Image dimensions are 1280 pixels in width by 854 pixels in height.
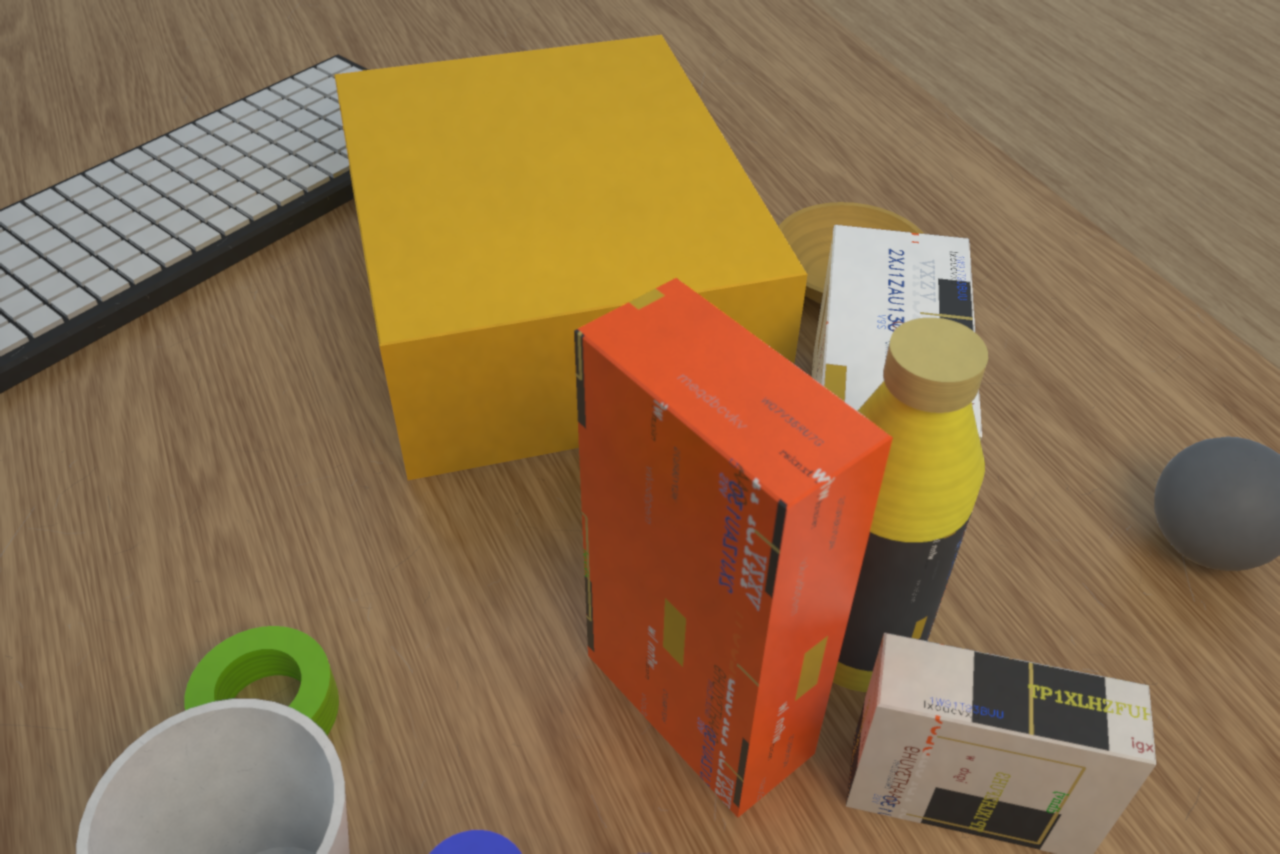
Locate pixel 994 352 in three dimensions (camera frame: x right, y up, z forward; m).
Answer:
(0.185, 0.039, 0.582)

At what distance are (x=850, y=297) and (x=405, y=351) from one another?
0.191 m

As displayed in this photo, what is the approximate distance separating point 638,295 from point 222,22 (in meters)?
0.529

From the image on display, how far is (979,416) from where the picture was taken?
435 millimetres

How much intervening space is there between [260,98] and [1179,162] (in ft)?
5.842

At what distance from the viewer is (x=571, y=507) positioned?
0.506m

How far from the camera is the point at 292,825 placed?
383 millimetres

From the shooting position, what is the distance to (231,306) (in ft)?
1.978

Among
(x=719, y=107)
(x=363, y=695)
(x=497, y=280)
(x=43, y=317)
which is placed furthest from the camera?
(x=719, y=107)

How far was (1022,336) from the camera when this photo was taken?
23.29 inches

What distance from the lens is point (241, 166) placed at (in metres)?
0.667

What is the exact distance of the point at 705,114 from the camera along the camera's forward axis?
584mm

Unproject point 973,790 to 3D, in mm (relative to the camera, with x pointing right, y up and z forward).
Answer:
(113, -123, 379)

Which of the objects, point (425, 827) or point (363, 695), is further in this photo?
point (363, 695)

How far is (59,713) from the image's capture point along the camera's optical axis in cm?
43.2

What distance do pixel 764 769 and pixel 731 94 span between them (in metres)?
0.510

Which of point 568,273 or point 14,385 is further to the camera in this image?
point 14,385

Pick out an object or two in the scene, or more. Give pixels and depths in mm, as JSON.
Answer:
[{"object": "ball", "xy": [1222, 503], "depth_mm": 450}]
